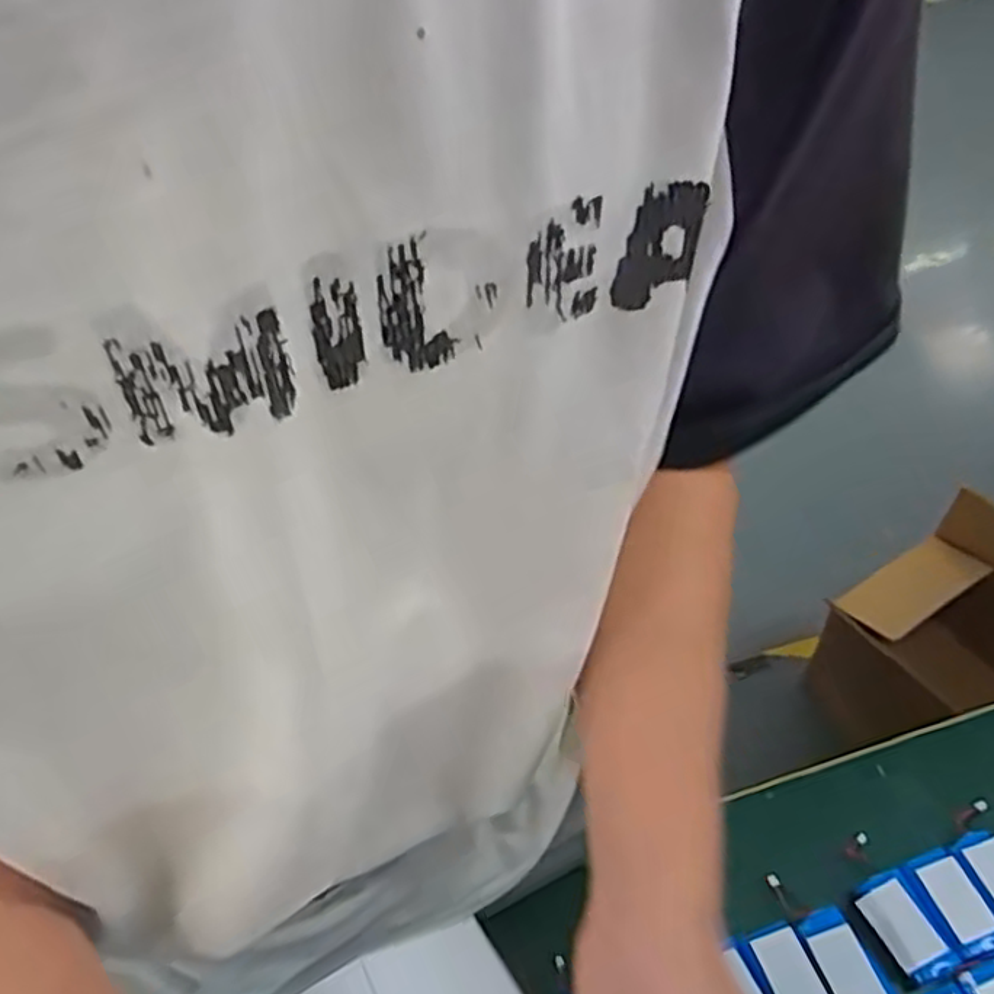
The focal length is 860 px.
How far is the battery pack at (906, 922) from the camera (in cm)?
56.4
